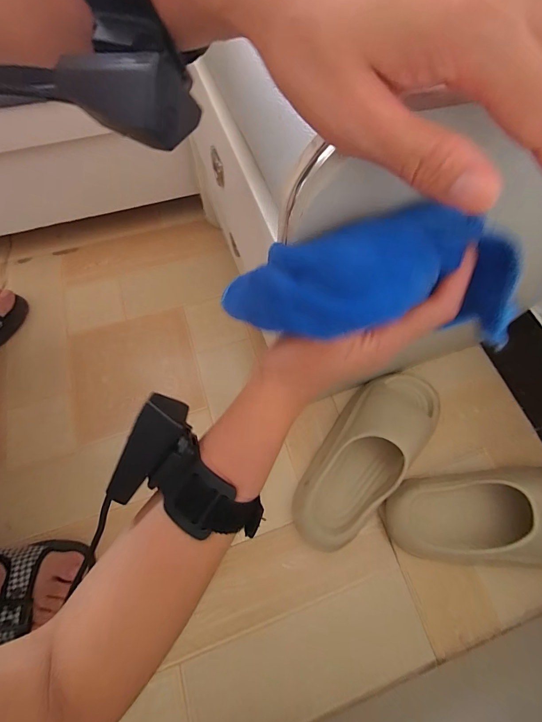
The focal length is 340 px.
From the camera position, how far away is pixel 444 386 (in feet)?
1.863

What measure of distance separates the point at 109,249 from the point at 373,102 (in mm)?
675

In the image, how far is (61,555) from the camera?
444 millimetres

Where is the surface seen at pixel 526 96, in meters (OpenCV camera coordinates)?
(0.080, -0.084, 0.098)

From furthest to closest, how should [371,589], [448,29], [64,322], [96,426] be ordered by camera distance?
1. [64,322]
2. [96,426]
3. [371,589]
4. [448,29]

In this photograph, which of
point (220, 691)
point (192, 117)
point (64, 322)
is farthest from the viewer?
point (64, 322)

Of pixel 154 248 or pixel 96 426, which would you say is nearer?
pixel 96 426

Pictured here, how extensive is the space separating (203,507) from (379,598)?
37.8 cm

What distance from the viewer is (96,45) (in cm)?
14.3

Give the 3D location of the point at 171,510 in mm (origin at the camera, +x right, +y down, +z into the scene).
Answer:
(-60, 88, 215)

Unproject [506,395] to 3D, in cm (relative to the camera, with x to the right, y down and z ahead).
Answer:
(39.5, 5.4, 56.2)

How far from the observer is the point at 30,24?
0.168 metres

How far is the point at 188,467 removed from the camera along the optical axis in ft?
0.717

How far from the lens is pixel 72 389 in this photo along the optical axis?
56.5cm

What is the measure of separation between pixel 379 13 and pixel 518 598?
24.90 inches

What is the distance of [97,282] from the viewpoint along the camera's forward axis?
2.098 feet

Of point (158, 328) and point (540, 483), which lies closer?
point (540, 483)

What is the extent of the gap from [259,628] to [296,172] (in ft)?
1.696

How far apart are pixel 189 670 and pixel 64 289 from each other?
61.3cm

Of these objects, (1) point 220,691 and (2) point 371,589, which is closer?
(1) point 220,691

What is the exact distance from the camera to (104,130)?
1.552ft

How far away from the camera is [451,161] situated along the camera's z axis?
0.363 ft

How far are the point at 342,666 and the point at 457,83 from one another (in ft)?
1.786
